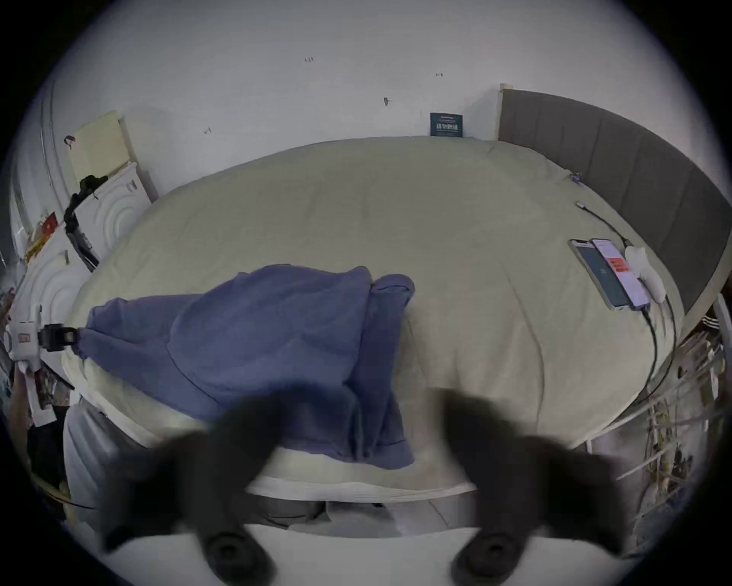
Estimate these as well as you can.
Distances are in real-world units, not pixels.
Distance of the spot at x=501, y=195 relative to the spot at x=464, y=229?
My estimate is 15.9 centimeters.
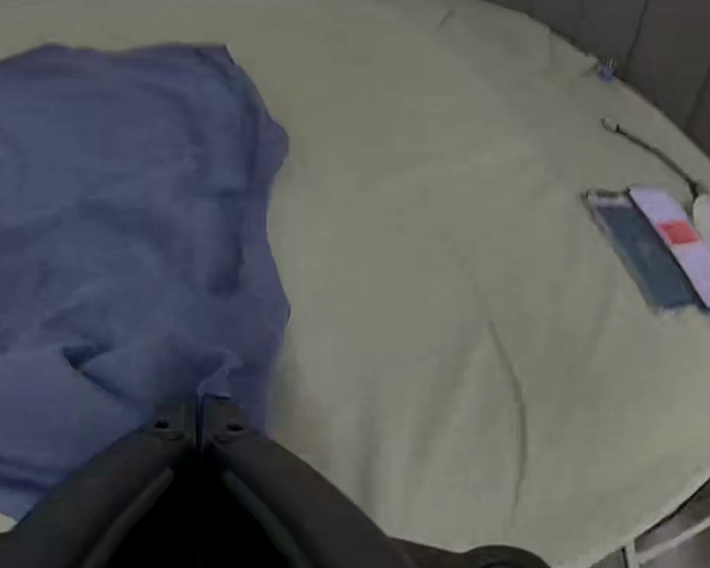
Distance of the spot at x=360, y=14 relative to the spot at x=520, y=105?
My estimate is 35.5 centimeters.
